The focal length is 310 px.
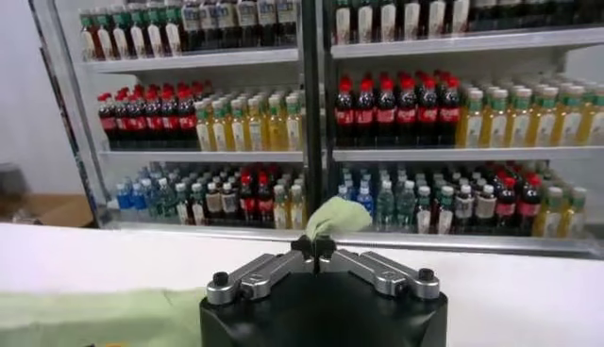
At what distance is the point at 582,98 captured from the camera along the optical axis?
978 mm

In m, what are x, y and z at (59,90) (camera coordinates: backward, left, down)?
(-1.166, 0.925, -0.333)

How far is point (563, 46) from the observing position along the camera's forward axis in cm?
120.3

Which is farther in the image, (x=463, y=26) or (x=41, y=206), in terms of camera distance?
(x=41, y=206)

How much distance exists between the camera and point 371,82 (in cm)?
110.6

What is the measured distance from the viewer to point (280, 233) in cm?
121.2

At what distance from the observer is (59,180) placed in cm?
226.8

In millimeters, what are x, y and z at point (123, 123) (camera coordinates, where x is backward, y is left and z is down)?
(-1274, 746, -226)

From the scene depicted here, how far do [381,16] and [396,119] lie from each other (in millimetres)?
341

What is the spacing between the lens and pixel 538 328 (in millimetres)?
307

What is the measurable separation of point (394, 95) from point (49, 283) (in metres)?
1.054

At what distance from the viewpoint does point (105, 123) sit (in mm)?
1284

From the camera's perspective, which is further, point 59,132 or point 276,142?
point 59,132

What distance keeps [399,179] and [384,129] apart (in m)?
0.217

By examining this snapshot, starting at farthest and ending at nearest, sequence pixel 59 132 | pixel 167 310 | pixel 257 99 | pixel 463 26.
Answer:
1. pixel 59 132
2. pixel 257 99
3. pixel 463 26
4. pixel 167 310

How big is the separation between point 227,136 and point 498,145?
980mm

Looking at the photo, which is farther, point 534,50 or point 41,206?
point 41,206

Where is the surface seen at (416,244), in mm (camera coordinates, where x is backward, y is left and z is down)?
(-1122, -406, 238)

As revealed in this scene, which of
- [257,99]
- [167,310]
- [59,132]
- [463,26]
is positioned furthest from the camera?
[59,132]

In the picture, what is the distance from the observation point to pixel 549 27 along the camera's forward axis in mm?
960

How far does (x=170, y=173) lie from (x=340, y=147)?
79.1 centimetres

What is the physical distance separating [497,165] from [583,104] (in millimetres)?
329

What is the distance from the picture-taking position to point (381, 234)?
1168mm
